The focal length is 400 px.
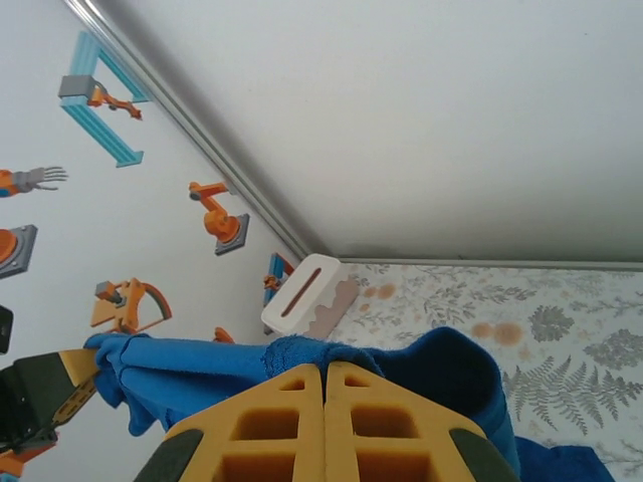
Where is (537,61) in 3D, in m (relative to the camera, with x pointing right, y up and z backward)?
(0.242, 0.201, -0.442)

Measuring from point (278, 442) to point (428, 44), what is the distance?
0.531 metres

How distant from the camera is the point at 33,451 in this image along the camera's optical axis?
34.4cm

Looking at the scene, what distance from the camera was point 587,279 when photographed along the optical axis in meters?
0.582

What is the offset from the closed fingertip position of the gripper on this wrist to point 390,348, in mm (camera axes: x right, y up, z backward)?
(120, -160, -610)

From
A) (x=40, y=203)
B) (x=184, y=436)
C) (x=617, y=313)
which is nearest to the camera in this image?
(x=184, y=436)

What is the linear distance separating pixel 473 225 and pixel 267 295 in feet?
1.692

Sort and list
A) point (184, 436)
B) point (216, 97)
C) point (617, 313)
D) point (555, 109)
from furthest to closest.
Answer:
point (216, 97), point (617, 313), point (555, 109), point (184, 436)

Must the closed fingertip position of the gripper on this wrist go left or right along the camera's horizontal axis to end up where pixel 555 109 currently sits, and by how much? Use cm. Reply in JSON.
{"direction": "right", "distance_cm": 27.9}

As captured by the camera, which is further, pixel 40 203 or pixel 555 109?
pixel 40 203

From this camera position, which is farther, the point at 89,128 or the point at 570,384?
the point at 89,128

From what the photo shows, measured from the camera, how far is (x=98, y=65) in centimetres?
72.4

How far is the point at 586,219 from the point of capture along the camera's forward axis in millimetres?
567

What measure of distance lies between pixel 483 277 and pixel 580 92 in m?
0.341

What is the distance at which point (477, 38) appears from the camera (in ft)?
1.497

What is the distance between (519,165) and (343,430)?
582 mm

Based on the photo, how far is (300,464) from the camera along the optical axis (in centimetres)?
5.6

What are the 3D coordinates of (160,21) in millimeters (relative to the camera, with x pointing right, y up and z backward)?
(-302, 407, -730)

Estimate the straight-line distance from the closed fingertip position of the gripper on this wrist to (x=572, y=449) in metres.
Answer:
0.492

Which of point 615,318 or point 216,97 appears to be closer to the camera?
point 615,318

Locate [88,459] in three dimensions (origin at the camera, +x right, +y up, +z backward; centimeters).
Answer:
(-41.8, -39.2, -70.1)

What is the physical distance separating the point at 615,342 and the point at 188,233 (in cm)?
75.6

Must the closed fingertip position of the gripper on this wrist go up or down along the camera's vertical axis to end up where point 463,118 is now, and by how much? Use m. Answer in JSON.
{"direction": "up", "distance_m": 0.202}

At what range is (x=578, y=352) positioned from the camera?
52.0 cm

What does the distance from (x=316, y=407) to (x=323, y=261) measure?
2.581ft

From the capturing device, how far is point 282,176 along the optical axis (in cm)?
91.5

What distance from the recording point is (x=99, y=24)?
0.708m
